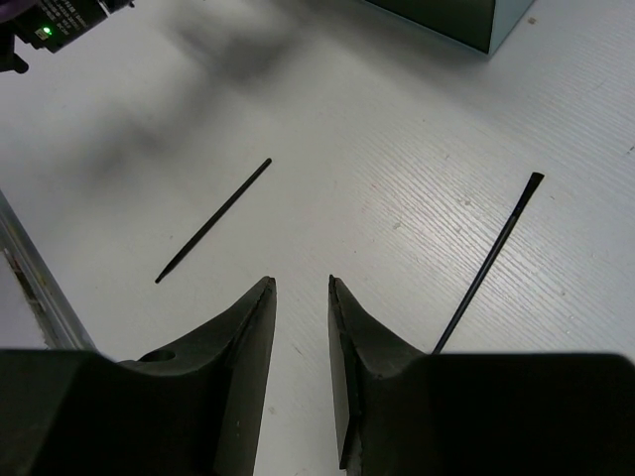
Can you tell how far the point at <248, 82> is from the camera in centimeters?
38.9
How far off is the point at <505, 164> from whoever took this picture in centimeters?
29.4
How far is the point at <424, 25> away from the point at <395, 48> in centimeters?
2.9
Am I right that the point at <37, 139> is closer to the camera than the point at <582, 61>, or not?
No.
